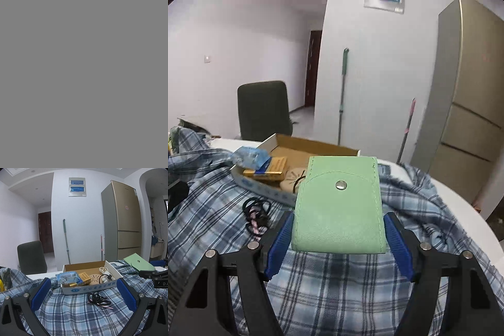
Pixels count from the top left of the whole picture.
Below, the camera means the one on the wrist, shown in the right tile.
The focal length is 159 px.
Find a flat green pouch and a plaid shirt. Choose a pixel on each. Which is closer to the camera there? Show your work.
Flat green pouch: pixel (338, 204), depth ≈ 12.4 cm
Plaid shirt: pixel (364, 292), depth ≈ 16.1 cm
Compare the depths: 12.4 < 16.1
Closer: flat green pouch
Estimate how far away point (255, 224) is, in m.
0.224
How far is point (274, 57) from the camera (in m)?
2.084
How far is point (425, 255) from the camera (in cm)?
6.4
